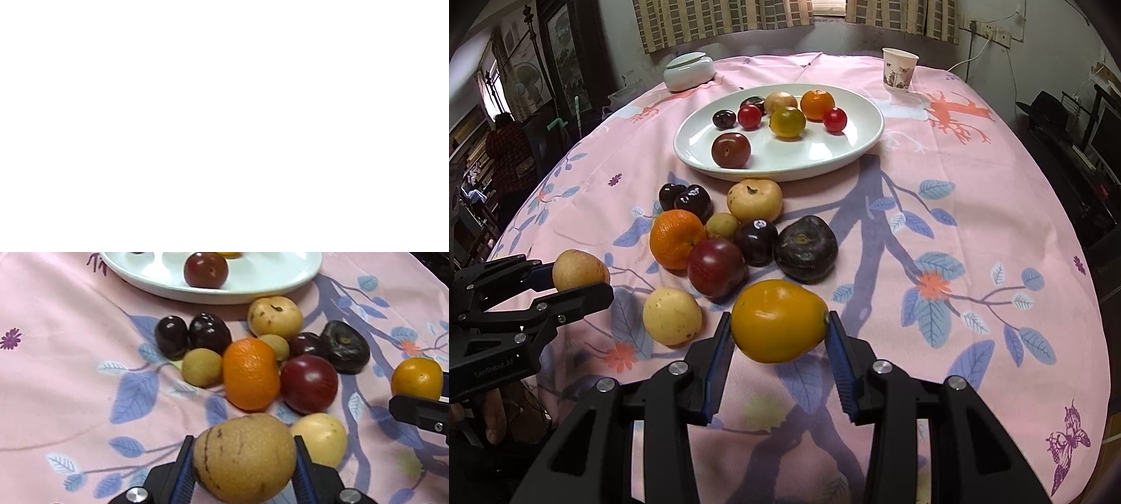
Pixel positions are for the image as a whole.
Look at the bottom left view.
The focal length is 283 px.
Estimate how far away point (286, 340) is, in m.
0.222
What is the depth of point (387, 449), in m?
0.185
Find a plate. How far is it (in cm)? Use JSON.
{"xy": [288, 272], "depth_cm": 30.6}
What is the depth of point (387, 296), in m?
0.322
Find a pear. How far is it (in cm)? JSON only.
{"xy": [245, 458], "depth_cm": 9.3}
